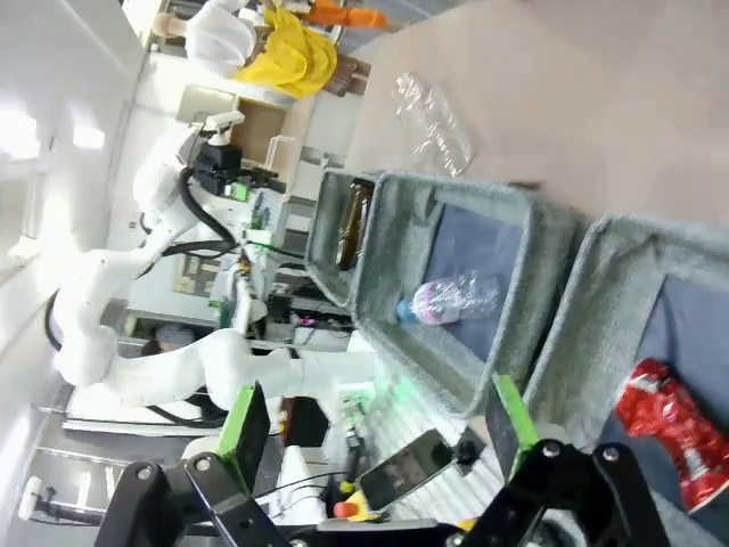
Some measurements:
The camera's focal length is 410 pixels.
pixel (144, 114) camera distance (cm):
465
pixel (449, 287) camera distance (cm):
48
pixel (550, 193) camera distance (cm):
41
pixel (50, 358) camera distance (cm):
312
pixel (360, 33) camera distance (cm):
336
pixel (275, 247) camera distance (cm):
219
